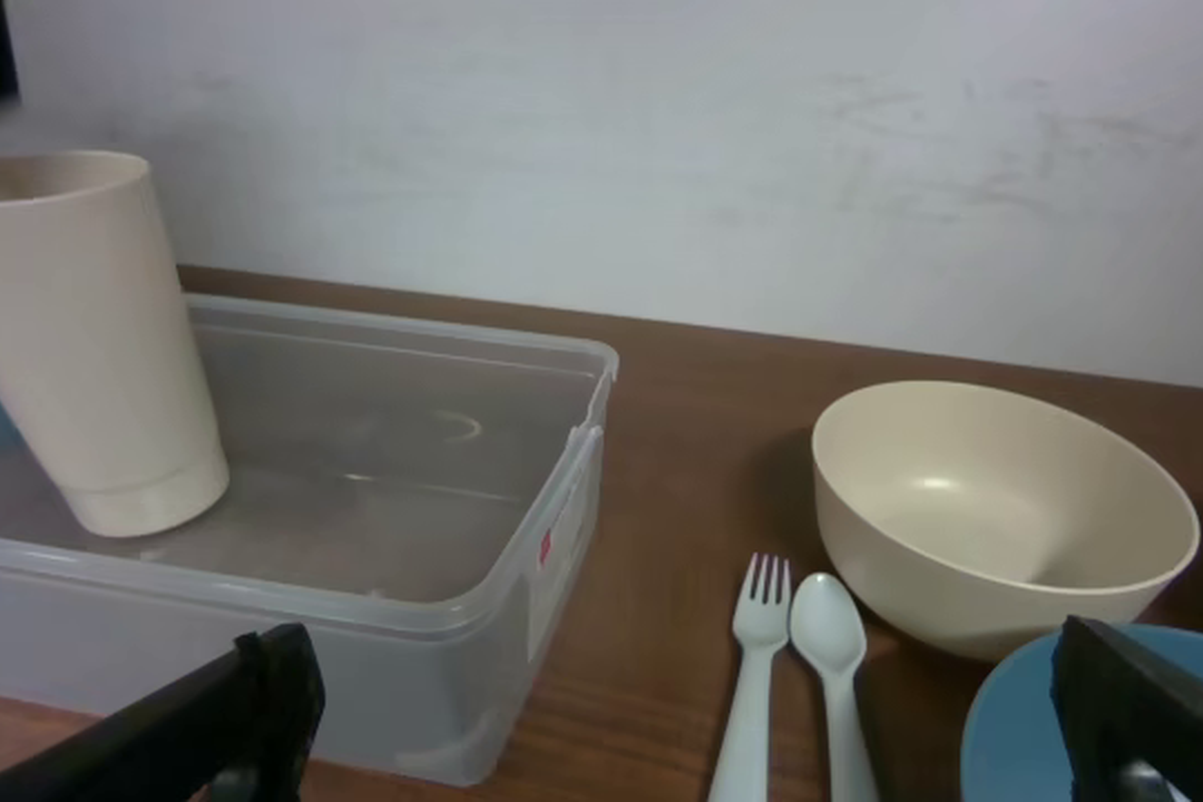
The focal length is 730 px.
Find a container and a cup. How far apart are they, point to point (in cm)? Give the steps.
Container: at (395, 531), depth ≈ 37.6 cm
Cup: at (79, 337), depth ≈ 30.5 cm
Difference across the image ≈ 14.5 cm
Depth difference = 37.6 − 30.5 = 7.1 cm
Distance = √(difference across the image² + depth difference²) = √(14.5² + 7.1²) = 16.1 cm
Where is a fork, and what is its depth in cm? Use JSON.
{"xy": [760, 611], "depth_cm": 32.9}
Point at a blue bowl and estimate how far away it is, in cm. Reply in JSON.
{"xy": [1014, 754], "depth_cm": 22.7}
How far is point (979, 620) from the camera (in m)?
0.28
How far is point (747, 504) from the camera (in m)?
0.41
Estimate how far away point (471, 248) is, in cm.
64.4
